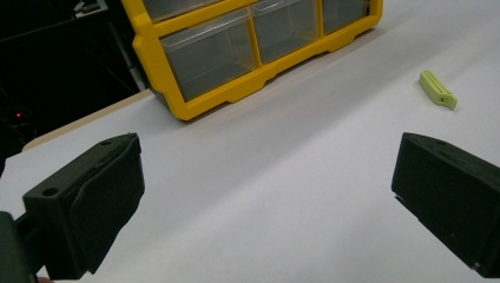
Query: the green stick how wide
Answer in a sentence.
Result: The green stick is approximately 1.8 centimeters in width.
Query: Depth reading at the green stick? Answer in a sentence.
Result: The distance between the lens and the green stick is 25.0 centimeters.
